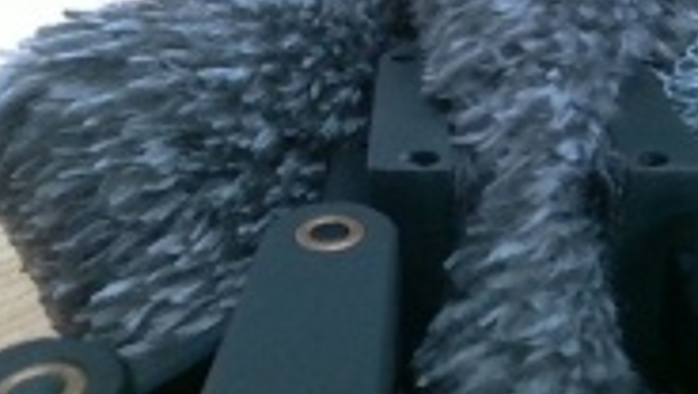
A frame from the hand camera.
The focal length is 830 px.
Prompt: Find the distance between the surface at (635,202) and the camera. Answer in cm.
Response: The depth is 8.1 cm.

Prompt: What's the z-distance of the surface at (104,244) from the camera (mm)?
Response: I'd estimate 100 mm.

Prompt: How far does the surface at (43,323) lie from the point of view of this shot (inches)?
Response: I'd estimate 7.2 in.

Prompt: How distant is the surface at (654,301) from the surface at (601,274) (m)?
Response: Estimated: 0.007 m.

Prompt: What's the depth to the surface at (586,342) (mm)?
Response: Depth: 77 mm.

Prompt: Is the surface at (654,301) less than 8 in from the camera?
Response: Yes

